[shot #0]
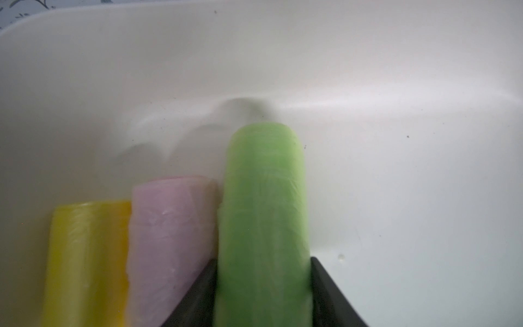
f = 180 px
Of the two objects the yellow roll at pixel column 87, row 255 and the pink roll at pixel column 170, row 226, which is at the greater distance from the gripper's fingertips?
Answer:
the yellow roll
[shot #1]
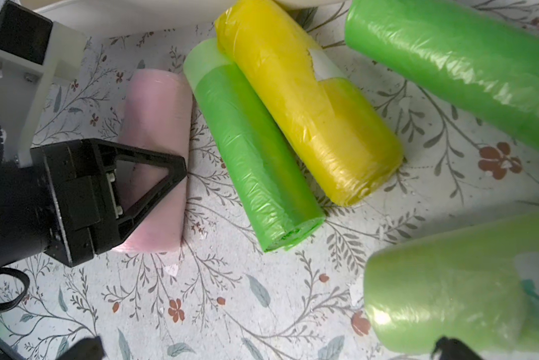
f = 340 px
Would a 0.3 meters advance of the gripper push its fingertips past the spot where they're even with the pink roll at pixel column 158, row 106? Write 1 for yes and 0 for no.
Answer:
1
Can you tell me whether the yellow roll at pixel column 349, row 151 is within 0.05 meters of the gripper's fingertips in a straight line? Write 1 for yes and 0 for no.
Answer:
0
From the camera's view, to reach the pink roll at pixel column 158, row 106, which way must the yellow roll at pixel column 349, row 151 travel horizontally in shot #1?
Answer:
left
